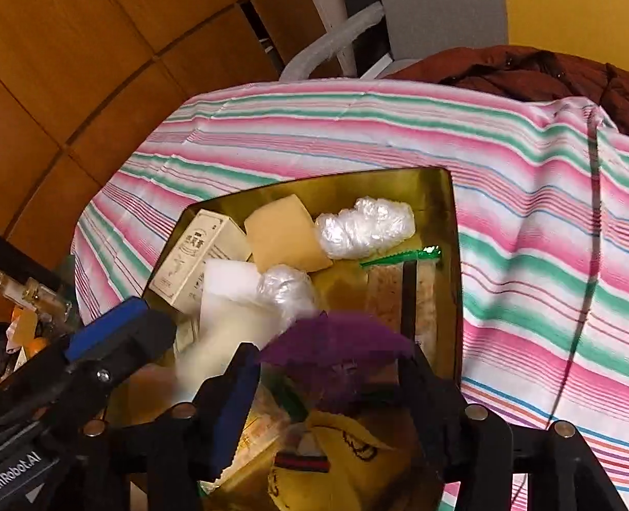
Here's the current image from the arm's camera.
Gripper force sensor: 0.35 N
(1) Which sits further from the lens, the striped tablecloth at x=585, y=235 or the surface at x=116, y=125?
Solution: surface at x=116, y=125
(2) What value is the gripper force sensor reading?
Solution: The gripper force sensor reads 0.35 N.
(3) how far apart the striped tablecloth at x=585, y=235 and the surface at x=308, y=446
(Unit: centimetres)
Solution: 25.4
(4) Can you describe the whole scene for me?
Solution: A gold-coloured tin holding small packages, plastic-wrapped bundles and fabric pouches sits on a table with a pink, green and white striped cloth. A black gripper reaches in from the bottom of the view, with a purple item between its fingers. Behind the table are brown panels, part of a grey chair and some dark reddish-brown fabric.
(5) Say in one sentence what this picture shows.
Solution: A black robotic gripper is over an open gold tin of assorted small items on a striped tablecloth.
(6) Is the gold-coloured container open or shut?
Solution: It is open, with its contents in view.
